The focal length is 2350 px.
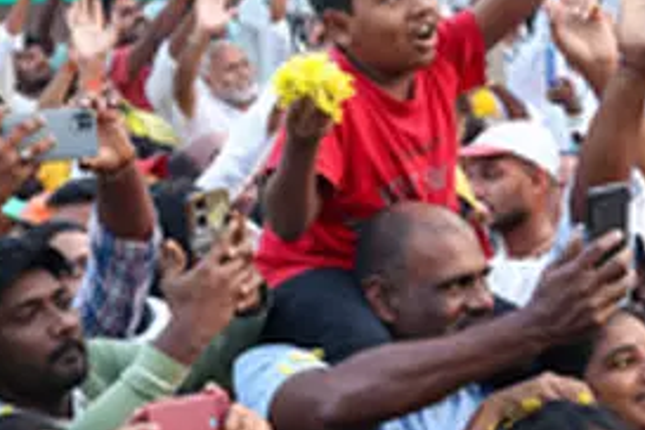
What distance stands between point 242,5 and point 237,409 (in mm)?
7455

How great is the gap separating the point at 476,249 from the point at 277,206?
42cm

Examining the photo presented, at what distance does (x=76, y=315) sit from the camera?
529cm

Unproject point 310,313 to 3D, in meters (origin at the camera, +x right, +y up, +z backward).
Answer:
(-0.02, -0.21, -4.98)

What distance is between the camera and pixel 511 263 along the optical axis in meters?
6.29

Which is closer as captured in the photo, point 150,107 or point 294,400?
point 294,400

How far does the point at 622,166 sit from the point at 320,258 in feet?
2.33

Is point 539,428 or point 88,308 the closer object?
point 539,428

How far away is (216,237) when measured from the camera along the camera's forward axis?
4733 millimetres

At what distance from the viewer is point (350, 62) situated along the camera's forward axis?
17.3 ft

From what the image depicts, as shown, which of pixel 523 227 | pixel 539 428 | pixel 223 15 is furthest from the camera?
pixel 223 15

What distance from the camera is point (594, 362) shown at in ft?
15.7

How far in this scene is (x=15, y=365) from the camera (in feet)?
17.1

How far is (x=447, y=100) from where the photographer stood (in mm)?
5383

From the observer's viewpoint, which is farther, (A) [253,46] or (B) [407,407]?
(A) [253,46]

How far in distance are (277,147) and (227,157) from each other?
2134 mm

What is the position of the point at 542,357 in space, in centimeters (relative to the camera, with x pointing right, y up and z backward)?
(46, -30, -493)

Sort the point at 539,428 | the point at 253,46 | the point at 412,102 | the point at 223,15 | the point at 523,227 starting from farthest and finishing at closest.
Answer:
the point at 253,46
the point at 223,15
the point at 523,227
the point at 412,102
the point at 539,428

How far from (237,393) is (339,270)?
0.34 m

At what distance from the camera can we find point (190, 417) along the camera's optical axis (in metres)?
4.26

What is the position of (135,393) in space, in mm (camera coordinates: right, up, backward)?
(-381, -365, -4853)

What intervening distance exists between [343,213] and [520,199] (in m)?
1.48

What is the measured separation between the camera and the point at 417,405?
15.0ft
